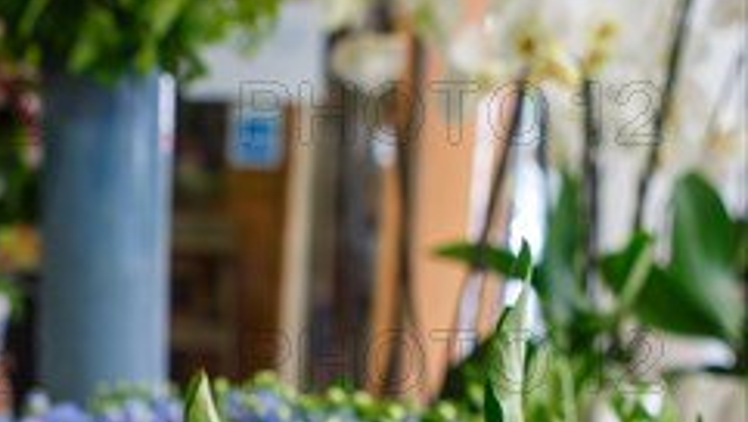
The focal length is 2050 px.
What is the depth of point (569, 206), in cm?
173.2
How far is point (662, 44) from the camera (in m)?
1.700
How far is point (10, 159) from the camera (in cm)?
205.7
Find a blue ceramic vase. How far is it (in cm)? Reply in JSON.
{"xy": [103, 234], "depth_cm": 180.4}
